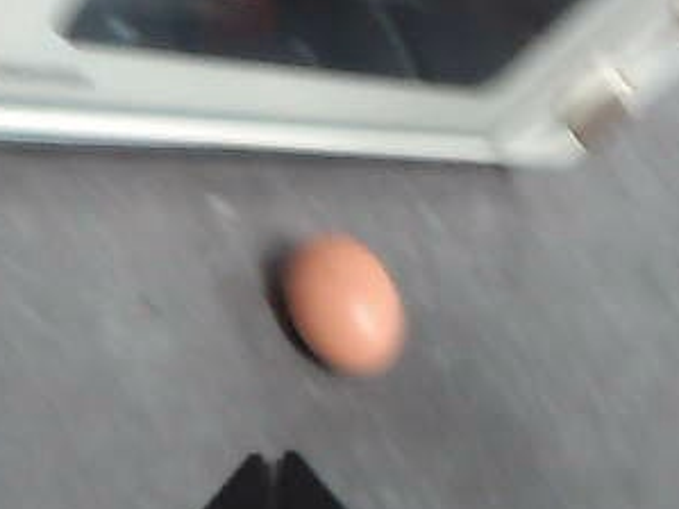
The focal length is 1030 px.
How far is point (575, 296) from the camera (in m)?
0.559
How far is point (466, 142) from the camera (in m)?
0.522
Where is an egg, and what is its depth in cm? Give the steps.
Pixel: (341, 305)
Endpoints: (311, 239), (378, 374)
Size in the image = √((378 − 311)² + (374 − 239)²) = 151 px
Real size ≈ 6.2 cm
Depth = focal length × real size ÷ size in the image = 1030 × 6.2 ÷ 151 = 42.3 cm
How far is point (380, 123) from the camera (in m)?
0.478
